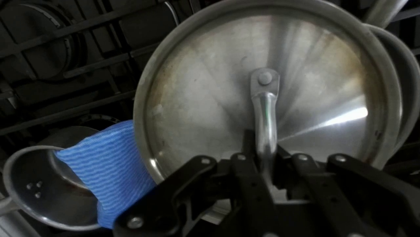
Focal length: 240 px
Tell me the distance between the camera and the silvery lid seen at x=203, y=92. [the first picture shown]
Approximately 7.4in.

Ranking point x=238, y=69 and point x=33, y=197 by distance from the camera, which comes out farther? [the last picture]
Point x=33, y=197.

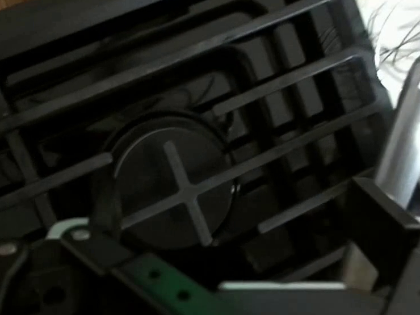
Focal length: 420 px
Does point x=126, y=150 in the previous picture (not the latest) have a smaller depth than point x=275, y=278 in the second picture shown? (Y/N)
Y.

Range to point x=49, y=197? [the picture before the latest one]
Approximately 15.2in.

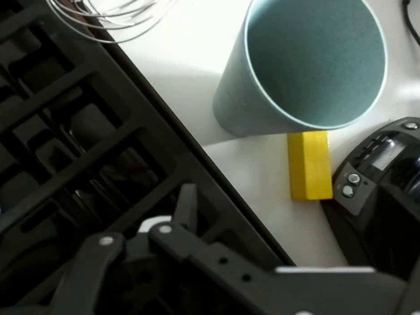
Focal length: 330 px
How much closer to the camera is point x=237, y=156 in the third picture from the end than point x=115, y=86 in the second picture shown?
6.5in.

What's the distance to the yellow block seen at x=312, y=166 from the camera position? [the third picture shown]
Approximately 11.3in.

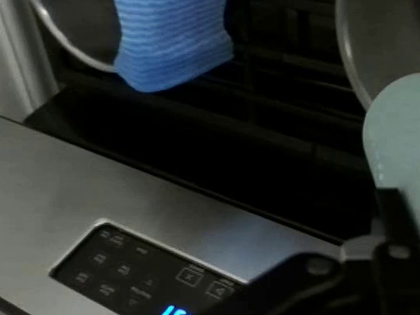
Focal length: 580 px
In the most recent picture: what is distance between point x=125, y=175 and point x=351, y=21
Approximately 11.9in.

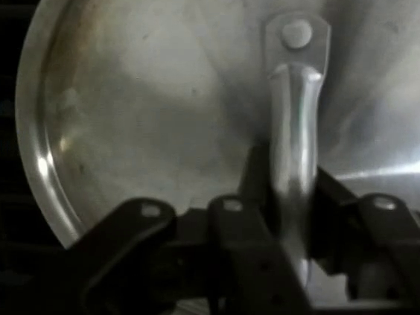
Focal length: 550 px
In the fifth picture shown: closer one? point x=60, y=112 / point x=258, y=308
Point x=258, y=308.

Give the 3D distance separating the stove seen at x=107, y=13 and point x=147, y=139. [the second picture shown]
Approximately 4.2in.

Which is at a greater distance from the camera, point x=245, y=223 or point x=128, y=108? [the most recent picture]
Point x=128, y=108.

